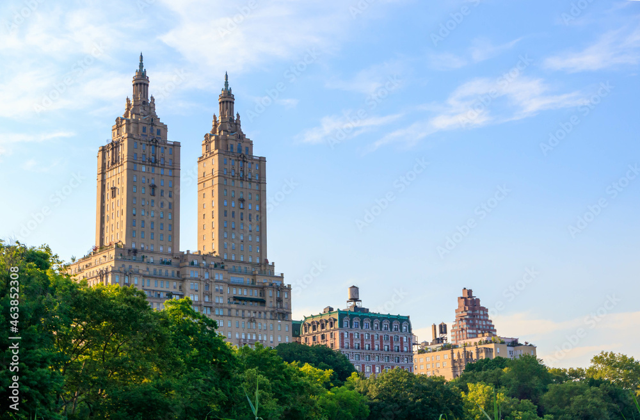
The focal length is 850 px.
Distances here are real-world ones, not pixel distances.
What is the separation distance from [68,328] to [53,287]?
4568 millimetres

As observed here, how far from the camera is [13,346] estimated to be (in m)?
50.9

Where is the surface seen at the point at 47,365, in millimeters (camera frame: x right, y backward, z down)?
(-17410, -53938, 9940)

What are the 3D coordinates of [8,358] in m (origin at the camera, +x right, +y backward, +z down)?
(-18.94, -51.34, 9.00)

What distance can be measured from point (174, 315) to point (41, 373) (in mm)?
25139

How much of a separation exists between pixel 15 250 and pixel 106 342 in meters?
10.3

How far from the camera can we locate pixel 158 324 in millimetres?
66938

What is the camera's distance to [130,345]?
66.4m

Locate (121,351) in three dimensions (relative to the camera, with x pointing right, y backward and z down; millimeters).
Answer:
(-15547, -66375, 11127)

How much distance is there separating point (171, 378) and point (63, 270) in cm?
1252

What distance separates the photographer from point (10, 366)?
5097cm

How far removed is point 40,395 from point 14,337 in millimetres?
3909

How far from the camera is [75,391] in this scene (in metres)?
63.8

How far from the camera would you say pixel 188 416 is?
223 feet

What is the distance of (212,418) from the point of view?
71500 mm

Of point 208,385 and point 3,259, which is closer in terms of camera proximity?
point 3,259

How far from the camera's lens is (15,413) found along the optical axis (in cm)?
5050

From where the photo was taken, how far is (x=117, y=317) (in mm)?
65062

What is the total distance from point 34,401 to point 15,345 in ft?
11.8

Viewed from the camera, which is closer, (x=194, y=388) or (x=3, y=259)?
(x=3, y=259)
